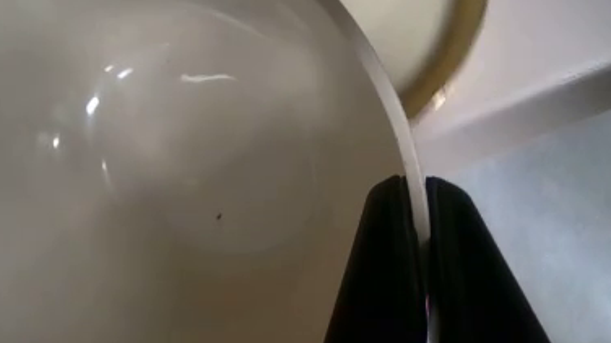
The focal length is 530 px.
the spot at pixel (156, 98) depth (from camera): 0.191 m
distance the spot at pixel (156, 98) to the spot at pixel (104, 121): 0.020 m
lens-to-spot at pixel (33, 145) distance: 0.189 m
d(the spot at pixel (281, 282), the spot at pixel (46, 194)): 0.085 m
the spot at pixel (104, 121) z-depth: 0.194 m
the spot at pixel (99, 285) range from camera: 0.191 m
